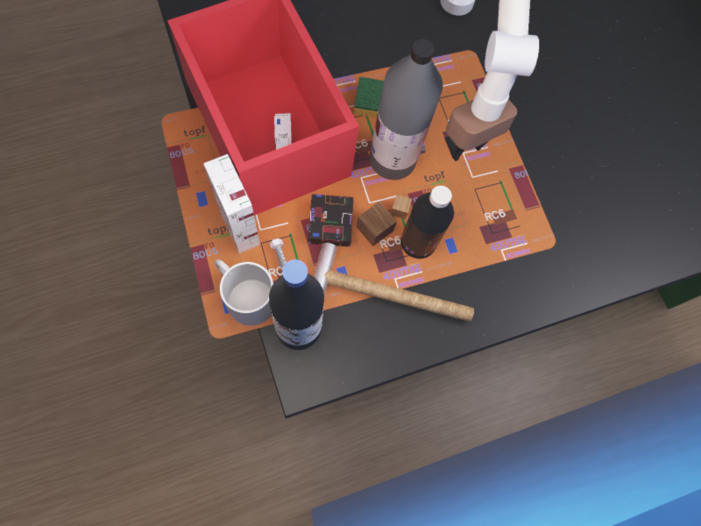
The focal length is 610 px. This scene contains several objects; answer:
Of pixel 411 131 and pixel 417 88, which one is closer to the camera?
pixel 417 88

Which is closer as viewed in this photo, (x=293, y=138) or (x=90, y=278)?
(x=293, y=138)

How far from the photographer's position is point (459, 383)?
168.2cm

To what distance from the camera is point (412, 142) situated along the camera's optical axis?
3.223 feet

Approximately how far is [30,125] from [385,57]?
123.6 cm

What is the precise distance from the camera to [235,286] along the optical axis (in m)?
1.01

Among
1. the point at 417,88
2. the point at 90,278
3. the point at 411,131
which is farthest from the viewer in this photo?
the point at 90,278

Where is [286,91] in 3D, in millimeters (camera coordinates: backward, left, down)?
(-1147, 122, -325)

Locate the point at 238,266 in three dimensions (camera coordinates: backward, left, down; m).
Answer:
(-0.944, 0.174, 0.005)

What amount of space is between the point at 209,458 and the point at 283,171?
93.2 centimetres

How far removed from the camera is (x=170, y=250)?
5.742 ft

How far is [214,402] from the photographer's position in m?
1.62

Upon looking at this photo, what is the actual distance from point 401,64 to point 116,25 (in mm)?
1485

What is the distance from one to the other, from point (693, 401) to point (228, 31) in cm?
94.2

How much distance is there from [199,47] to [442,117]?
1.509 ft

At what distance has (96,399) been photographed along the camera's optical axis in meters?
1.60

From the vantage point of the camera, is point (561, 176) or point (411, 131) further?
point (561, 176)

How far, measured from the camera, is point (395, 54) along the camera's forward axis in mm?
1196

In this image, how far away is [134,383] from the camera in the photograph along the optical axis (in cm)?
162.3

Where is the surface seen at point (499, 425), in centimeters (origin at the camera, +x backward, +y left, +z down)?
(-165.3, -40.8, 44.4)

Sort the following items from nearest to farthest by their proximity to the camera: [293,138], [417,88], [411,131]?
[417,88] → [411,131] → [293,138]

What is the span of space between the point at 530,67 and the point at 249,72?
0.57 metres

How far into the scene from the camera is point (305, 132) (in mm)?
1122
